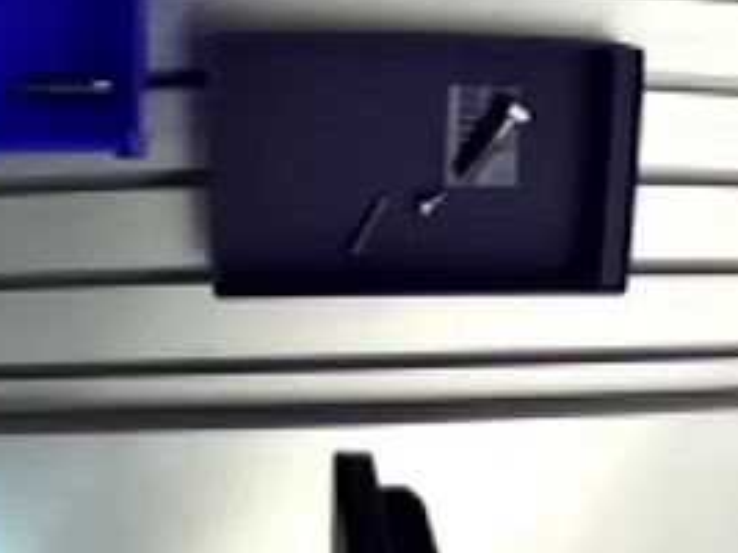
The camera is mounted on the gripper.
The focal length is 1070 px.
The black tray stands 1 inch high.
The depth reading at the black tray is 20 inches.
